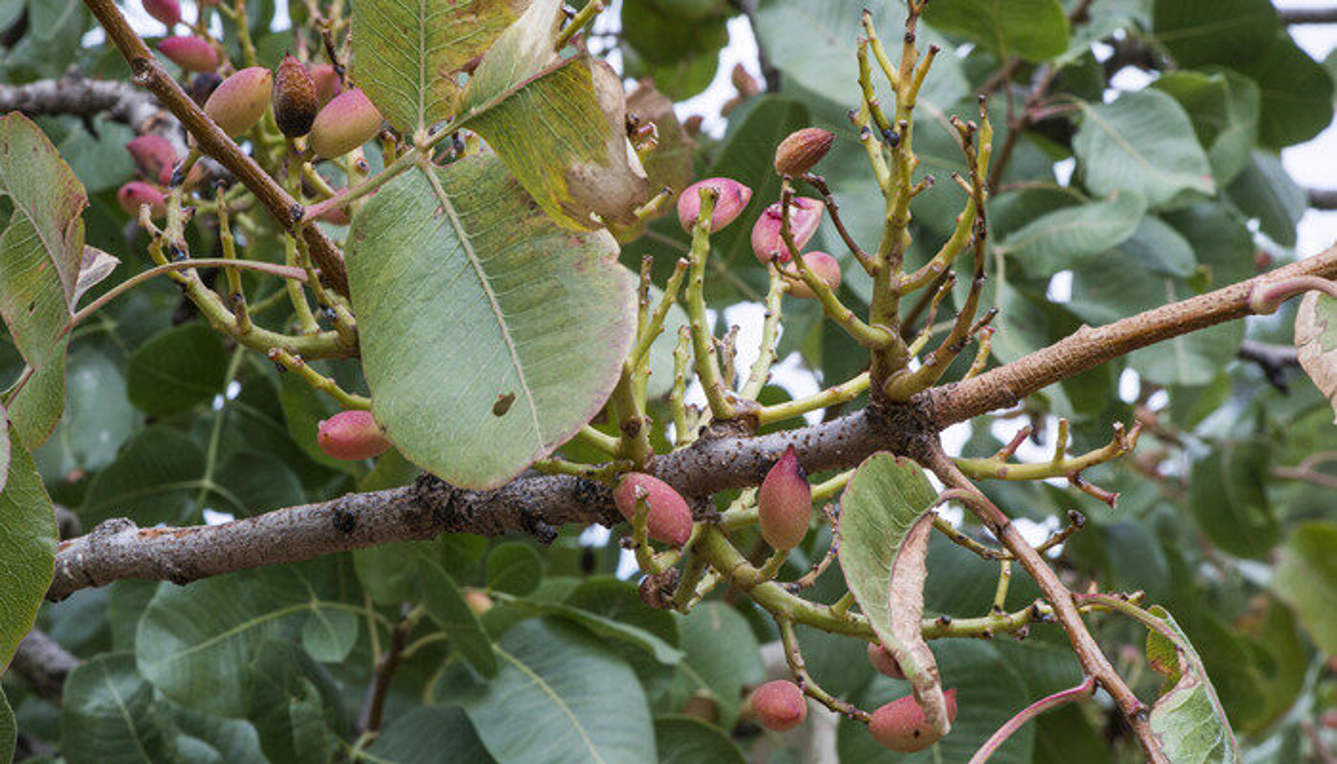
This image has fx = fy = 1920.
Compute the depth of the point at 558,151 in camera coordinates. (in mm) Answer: 358 mm.
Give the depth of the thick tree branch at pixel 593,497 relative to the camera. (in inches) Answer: 16.2 in.
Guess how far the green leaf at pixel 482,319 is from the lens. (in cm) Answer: 36.4 cm.
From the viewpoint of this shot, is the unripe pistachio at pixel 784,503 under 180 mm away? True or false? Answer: False.
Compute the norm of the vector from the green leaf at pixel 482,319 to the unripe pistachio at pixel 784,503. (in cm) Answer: 7.1 cm.
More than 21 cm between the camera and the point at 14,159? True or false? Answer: True.
